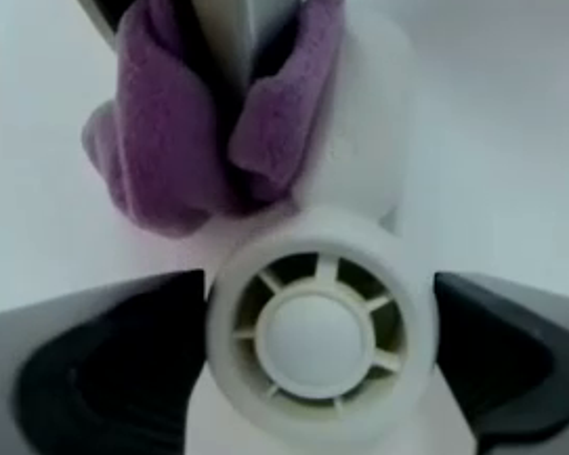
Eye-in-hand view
Q1. What's the camera's distance to the cloth at pixel 196,116?
A1. 0.082m

Q2. How far into the scene is the small white fan at pixel 318,328, counting from the camera?
A2. 0.095m

Q3. Estimate how far the small white fan at pixel 318,328 lies from pixel 328,166 in the physical scene.
A3. 0.052m

Q4. Which is closer: pixel 215,40, pixel 328,166?
A4. pixel 215,40

Q5. If you measured from the camera, how much farther would pixel 565,137 be than pixel 253,45?
A5. 0.036m

